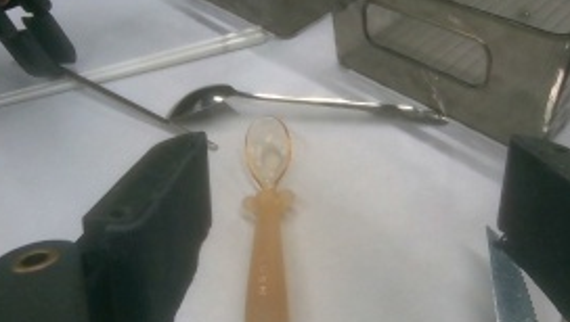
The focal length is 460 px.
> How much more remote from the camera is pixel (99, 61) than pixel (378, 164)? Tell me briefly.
Roughly 12.3 centimeters.
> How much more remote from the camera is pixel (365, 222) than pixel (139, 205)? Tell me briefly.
Roughly 15.4 centimeters.
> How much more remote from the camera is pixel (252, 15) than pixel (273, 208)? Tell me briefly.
Roughly 13.4 centimeters.
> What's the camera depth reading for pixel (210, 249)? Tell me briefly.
Estimated at 23.3 centimeters.
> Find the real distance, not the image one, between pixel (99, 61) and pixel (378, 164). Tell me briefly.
Straight line: 25.2 centimeters.
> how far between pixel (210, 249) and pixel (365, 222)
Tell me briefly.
Straight line: 7.9 centimeters.
